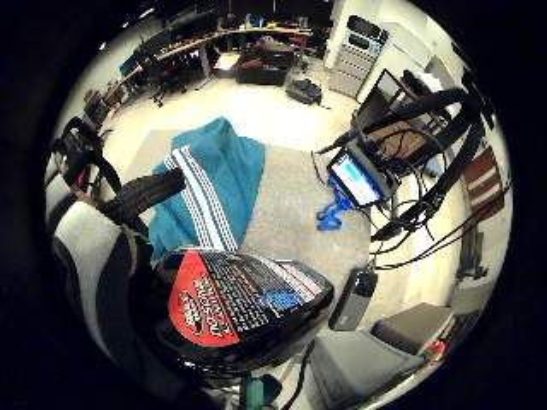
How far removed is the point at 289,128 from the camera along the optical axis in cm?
100.3

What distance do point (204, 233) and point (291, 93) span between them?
1453 millimetres

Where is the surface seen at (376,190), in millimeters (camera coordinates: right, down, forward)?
(180, -13, 198)

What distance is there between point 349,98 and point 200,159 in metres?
1.94

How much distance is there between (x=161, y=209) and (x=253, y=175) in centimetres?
20.9

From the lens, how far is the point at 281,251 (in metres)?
0.25

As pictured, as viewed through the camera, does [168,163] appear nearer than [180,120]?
Yes

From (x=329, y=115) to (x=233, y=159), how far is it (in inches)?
50.03

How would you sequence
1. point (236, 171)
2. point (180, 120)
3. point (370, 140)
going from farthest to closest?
point (180, 120) → point (236, 171) → point (370, 140)

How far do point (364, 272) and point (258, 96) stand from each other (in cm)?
159.9

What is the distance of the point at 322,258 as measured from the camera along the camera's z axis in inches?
9.82

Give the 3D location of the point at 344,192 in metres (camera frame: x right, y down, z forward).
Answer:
(0.162, -0.013, 0.291)

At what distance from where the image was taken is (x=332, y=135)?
3.298 feet

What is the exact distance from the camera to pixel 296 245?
10.05 inches

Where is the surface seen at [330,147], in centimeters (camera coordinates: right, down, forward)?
(16.0, -15.0, 35.6)

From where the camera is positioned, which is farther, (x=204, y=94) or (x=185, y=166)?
(x=204, y=94)

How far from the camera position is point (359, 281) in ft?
0.70

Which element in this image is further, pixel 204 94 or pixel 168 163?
pixel 204 94

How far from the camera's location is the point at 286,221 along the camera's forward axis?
0.27 metres

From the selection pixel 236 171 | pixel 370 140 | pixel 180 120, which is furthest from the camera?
pixel 180 120

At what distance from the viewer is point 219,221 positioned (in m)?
0.23

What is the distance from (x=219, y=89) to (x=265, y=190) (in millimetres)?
1751

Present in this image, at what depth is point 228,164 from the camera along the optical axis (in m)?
0.22
